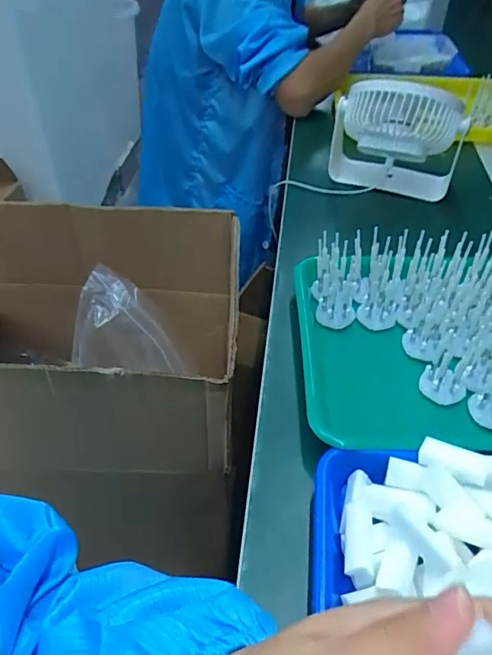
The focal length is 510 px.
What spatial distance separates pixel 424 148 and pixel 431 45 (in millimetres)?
693

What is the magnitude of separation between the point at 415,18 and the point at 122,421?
3.944 ft

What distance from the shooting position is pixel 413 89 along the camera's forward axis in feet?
1.98

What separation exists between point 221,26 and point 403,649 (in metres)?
0.96

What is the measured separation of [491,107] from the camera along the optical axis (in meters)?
0.85

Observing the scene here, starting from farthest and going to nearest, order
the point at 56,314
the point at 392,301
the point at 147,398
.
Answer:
the point at 56,314 → the point at 147,398 → the point at 392,301

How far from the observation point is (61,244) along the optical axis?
0.83 m

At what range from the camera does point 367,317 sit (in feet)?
1.67

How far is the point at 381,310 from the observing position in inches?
19.89

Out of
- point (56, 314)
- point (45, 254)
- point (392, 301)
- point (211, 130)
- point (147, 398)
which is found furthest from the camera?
point (211, 130)

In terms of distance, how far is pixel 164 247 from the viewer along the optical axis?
2.723ft

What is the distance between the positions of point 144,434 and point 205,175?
30.46 inches

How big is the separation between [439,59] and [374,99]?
0.48 meters

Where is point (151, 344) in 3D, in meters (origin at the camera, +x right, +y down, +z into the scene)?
(-0.146, 0.027, 0.786)

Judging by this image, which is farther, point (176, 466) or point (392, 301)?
point (176, 466)

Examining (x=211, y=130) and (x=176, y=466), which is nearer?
(x=176, y=466)

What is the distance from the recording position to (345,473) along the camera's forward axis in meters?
0.38

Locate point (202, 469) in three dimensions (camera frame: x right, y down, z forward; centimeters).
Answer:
(-5.2, 17.2, 61.8)

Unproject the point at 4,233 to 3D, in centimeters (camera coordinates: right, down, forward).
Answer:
(-39.2, -15.2, 82.4)

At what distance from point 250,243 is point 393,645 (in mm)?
1088

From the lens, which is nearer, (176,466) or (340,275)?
(340,275)

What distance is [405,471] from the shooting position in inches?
14.57

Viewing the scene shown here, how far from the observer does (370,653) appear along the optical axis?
16.6 centimetres
